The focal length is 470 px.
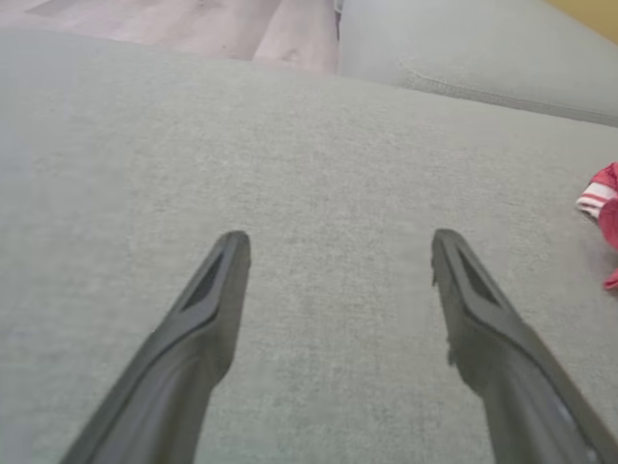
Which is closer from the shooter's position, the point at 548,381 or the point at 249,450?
the point at 548,381

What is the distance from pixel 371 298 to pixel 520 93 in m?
0.508

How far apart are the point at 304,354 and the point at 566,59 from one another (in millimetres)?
696

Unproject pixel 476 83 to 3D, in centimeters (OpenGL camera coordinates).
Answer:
(21.9, 19.4, -58.7)

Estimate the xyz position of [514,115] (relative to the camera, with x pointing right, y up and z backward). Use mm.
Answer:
(181, 103, -395)

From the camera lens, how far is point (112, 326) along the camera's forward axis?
17.6cm

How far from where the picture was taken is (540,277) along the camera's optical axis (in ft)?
0.732

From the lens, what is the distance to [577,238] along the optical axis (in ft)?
0.823

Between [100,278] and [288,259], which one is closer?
[100,278]

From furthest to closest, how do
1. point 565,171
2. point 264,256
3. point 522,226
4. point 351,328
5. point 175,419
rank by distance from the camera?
point 565,171 → point 522,226 → point 264,256 → point 351,328 → point 175,419

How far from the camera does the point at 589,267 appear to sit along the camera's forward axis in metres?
0.234

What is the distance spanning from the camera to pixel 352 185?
0.259 meters

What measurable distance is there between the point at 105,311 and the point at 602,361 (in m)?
0.203

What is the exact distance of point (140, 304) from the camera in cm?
18.4

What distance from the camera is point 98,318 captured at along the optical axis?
0.584ft

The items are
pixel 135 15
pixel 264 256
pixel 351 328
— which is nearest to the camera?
pixel 351 328

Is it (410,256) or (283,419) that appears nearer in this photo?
(283,419)

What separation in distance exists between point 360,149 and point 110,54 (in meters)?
0.228

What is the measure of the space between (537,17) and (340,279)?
896 millimetres

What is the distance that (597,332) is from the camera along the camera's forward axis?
0.662 feet

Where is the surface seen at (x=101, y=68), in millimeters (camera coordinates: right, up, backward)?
(-154, 122, -347)

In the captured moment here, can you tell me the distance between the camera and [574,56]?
0.676m

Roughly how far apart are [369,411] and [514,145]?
0.819ft
